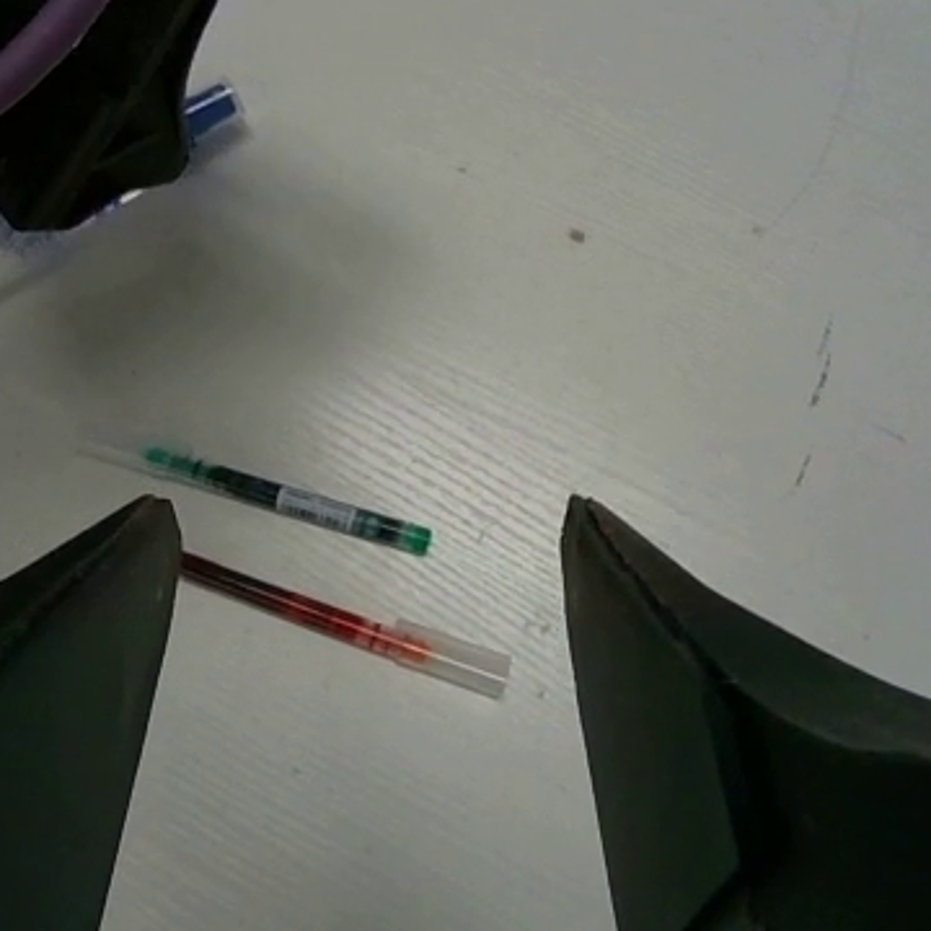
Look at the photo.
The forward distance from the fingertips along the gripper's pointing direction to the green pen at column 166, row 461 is 0.148 meters.
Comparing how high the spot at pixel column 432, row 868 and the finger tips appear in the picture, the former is lower.
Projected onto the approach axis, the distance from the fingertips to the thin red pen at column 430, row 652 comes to 0.081 meters.
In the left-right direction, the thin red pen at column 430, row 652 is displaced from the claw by 0.012 meters to the right.
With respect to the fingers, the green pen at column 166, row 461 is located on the left.
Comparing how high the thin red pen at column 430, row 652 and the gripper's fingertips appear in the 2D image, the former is lower.
